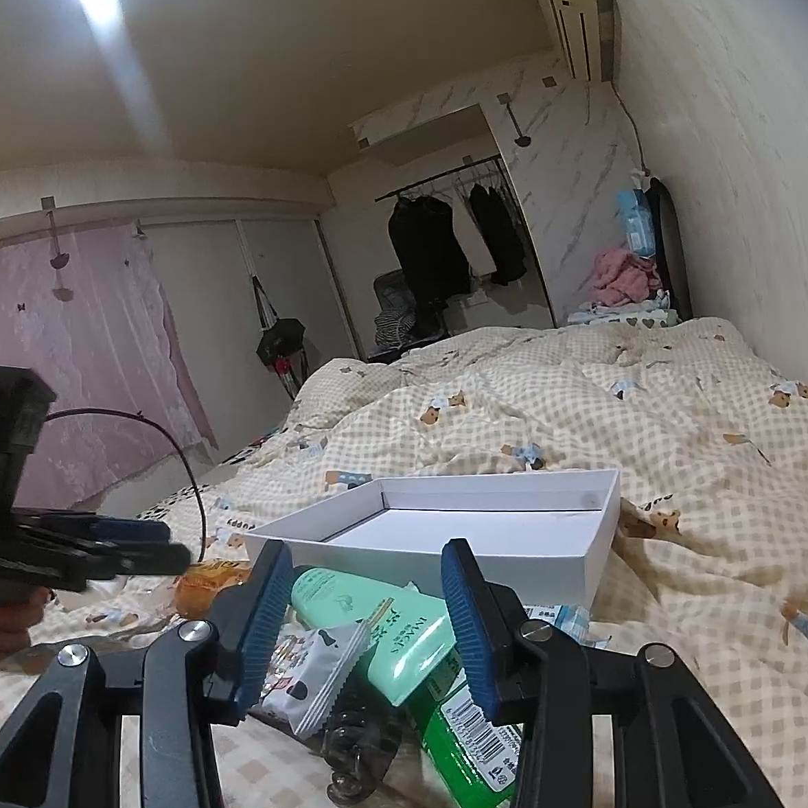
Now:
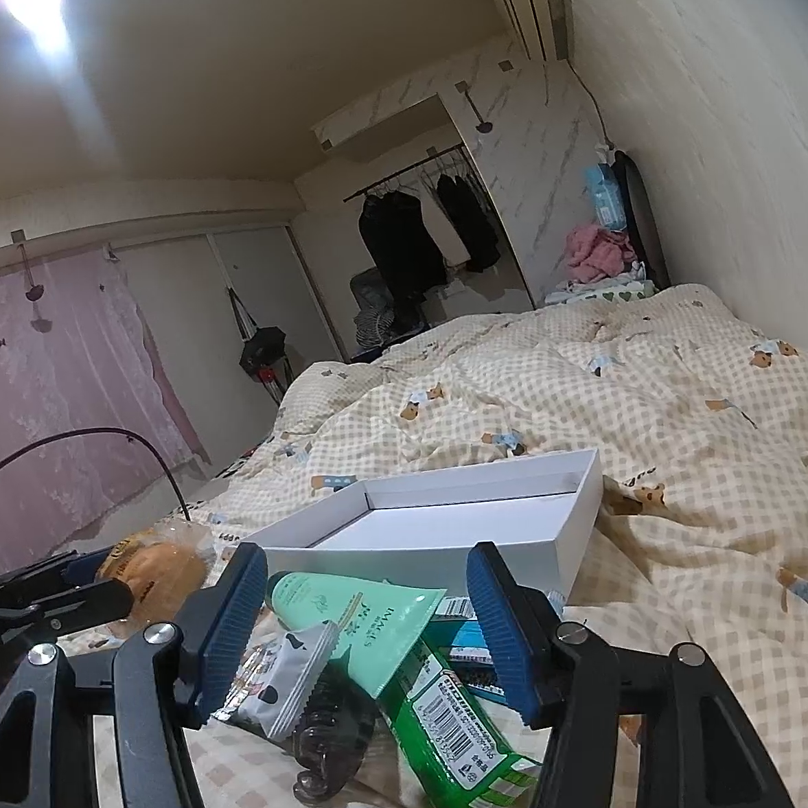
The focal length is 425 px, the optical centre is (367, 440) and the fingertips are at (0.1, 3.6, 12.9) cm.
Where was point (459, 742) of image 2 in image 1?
[490, 745]
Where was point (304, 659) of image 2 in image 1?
[336, 657]
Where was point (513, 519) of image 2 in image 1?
[534, 532]
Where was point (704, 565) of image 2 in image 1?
[713, 593]
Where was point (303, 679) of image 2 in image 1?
[334, 678]
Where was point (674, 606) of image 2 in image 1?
[682, 630]
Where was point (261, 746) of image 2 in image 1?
[287, 743]
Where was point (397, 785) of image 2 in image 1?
[420, 788]
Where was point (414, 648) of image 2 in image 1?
[448, 657]
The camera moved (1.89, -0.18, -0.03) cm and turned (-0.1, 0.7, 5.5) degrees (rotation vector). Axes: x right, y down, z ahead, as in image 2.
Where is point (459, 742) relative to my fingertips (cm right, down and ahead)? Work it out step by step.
Match in image 1: (490, 745)
Lens distortion: too large to triangulate
Estimated depth ≈ 11.0 cm
Right of the camera ≈ 3.0 cm
Down from the camera ≈ 9.8 cm
From the fingertips = (right, down, depth) − fingertips = (3.0, 9.8, 11.0) − (0.1, 3.6, 12.9) = (2.9, 6.2, -1.9) cm
Is that point where the fingertips would close? no
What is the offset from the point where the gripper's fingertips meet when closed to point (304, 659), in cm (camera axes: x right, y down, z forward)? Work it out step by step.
Match in image 1: (336, 657)
Lens distortion: too large to triangulate
Estimated depth ≈ 15.4 cm
Right of the camera ≈ -2.5 cm
Down from the camera ≈ 8.8 cm
From the fingertips = (right, down, depth) − fingertips = (-2.5, 8.8, 15.4) − (0.1, 3.6, 12.9) = (-2.6, 5.2, 2.5) cm
Is that point where the fingertips would close? no
